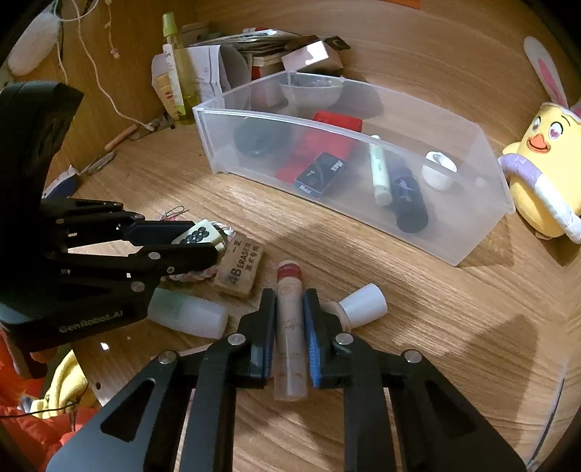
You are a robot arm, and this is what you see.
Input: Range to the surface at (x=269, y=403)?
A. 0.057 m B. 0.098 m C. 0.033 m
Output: B. 0.098 m
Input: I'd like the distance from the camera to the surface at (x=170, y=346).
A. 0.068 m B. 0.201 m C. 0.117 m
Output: C. 0.117 m
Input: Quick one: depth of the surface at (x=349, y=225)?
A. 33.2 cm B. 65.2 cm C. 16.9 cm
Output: C. 16.9 cm
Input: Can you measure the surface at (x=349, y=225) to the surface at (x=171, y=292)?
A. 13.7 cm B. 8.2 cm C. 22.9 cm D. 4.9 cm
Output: A. 13.7 cm
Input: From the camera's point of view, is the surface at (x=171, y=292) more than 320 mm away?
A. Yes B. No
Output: B. No
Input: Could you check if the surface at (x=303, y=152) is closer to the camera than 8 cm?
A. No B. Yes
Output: A. No
